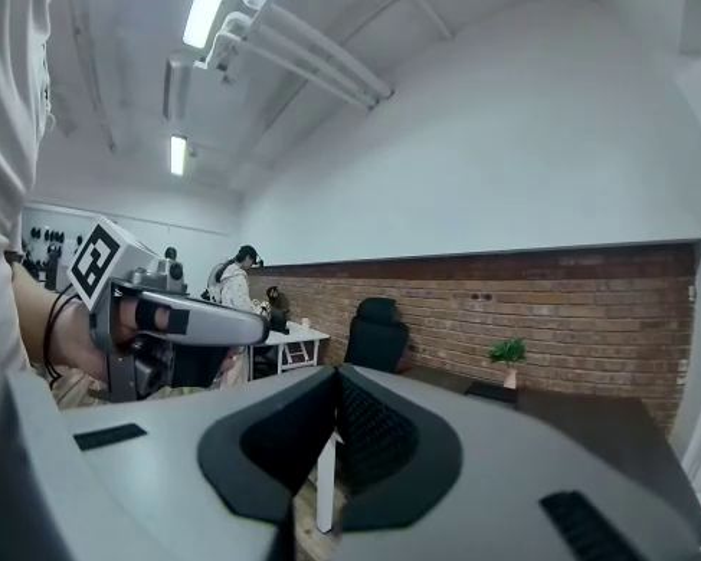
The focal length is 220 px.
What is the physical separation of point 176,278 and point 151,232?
4.88 m

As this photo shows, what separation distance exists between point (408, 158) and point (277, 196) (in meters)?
2.22

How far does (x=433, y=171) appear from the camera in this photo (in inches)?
46.59

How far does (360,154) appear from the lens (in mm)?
1674

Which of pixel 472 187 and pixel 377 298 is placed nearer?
pixel 472 187

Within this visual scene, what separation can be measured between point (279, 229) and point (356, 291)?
156.0cm

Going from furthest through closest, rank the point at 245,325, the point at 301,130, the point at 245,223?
the point at 245,223 → the point at 301,130 → the point at 245,325

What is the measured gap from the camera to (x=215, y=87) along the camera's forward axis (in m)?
1.27

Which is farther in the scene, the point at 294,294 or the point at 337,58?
the point at 294,294

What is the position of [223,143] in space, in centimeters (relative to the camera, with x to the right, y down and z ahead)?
(-194.6, -208.0, 263.3)

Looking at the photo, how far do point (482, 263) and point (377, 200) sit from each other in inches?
33.10

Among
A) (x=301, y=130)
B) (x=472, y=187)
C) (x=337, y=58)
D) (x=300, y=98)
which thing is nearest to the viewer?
(x=472, y=187)

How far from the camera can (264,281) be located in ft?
10.98

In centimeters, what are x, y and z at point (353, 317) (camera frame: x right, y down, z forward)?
(2.3, 29.3, 171.8)

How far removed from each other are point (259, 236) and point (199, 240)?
1.71 meters

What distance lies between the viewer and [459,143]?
1051mm

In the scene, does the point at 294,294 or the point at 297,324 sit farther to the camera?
the point at 294,294

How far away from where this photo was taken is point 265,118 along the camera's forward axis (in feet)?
7.32

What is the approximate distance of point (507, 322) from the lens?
0.98 meters

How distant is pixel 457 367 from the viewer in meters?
1.16

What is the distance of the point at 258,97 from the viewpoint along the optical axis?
1.86 m

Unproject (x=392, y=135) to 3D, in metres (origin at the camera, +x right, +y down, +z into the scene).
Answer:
(0.328, -1.096, 1.430)

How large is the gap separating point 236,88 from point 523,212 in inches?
91.26
